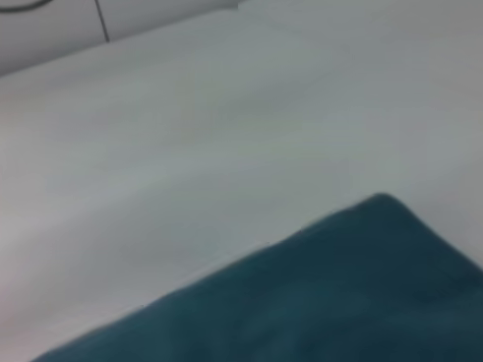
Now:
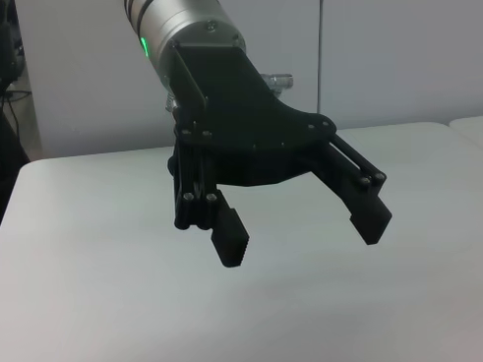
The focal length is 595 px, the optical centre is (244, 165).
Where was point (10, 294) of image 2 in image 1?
out of view
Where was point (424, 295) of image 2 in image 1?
[232, 169]
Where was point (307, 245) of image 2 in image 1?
[110, 156]
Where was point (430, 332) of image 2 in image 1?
[241, 201]
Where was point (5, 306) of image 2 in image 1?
out of view
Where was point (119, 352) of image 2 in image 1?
out of view
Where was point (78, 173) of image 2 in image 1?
out of view
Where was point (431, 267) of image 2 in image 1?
[235, 142]
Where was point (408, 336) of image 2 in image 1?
[221, 211]
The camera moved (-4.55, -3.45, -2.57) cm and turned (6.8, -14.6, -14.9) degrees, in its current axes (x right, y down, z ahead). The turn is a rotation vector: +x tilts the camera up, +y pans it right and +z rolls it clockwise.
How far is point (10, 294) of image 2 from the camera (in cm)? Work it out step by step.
In image 1: out of view, so can't triangulate
Depth by eye ≈ 52.6 cm
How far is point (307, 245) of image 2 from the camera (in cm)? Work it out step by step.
In image 1: (110, 156)
Lens distortion: small
With the camera's turn undone = (110, 156) rotated by (-6.8, 14.6, 14.9) degrees = (260, 212)
Disparity in x = 260 − 307 = -47 px
Pixels from centre = 260 − 244 = 16 px
Depth = (focal length × move right − pixels from centre × move ahead) / disparity = (595 × (-4.55) − 16 × (-2.57)) / (-47) = (-2707.25 − (-41.12)) / (-47) = -2666.13 / (-47) = 56.7 cm
